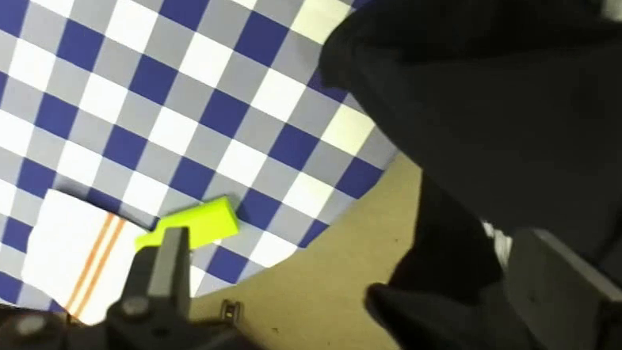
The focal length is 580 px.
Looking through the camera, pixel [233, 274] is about 678 millimeters away.
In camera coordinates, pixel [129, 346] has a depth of 102 millimeters.
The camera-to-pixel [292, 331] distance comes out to 1646 millimeters.
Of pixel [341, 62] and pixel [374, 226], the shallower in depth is pixel [341, 62].
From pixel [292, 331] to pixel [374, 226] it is 409 millimeters.
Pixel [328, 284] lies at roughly 1570 millimeters from the camera.
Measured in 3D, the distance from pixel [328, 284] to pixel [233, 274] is 919 millimeters.
